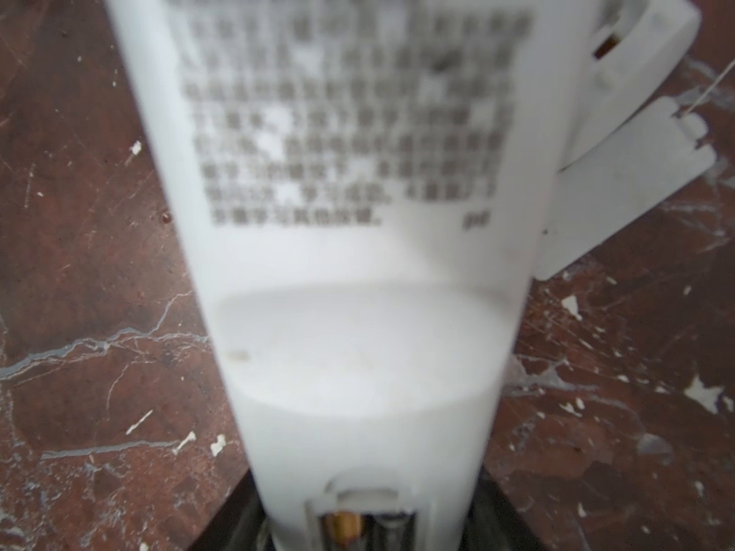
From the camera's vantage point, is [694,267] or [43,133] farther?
[43,133]

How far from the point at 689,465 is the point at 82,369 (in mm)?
233

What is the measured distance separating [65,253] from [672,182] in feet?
0.738

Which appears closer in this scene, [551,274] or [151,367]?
[551,274]

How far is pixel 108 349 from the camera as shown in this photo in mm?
129

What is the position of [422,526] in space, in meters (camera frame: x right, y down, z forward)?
(0.011, 0.047, 0.061)

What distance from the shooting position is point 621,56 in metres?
0.084

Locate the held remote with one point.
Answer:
(363,286)

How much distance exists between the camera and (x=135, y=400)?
0.128m

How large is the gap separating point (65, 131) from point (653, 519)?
264mm

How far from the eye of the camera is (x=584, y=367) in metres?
0.109

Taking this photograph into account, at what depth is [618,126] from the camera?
0.319 ft

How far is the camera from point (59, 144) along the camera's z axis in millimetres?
129

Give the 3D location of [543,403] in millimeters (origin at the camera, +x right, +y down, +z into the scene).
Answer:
(62, 43, 111)

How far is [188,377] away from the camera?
4.92 inches

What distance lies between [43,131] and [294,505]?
173 millimetres

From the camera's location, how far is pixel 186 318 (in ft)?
0.408
